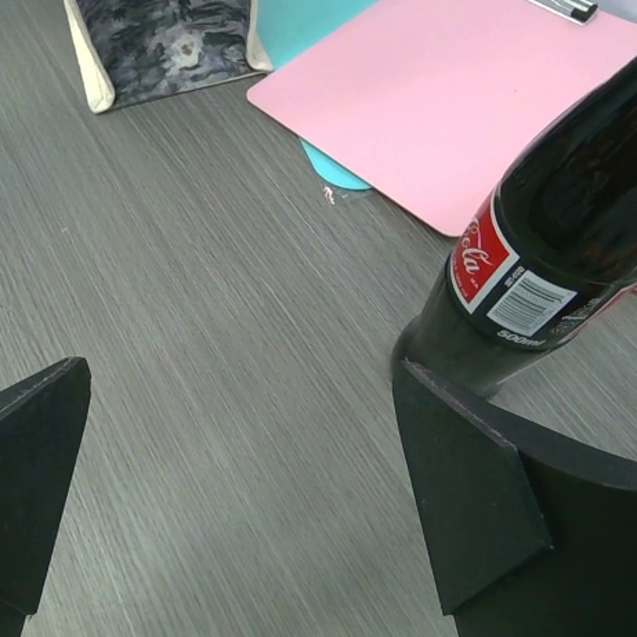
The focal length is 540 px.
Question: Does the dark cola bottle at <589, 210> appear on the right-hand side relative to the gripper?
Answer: yes

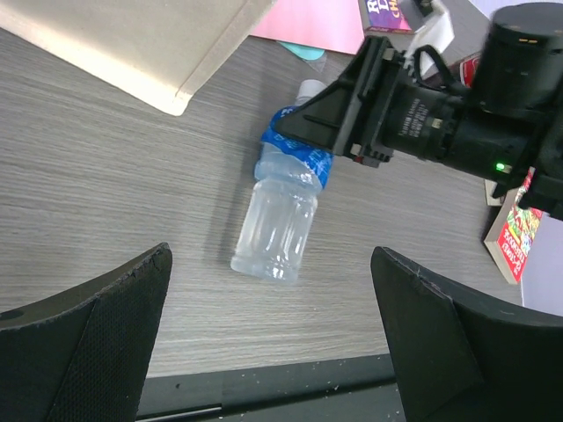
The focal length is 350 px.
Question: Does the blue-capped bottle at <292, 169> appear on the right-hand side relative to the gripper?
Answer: yes

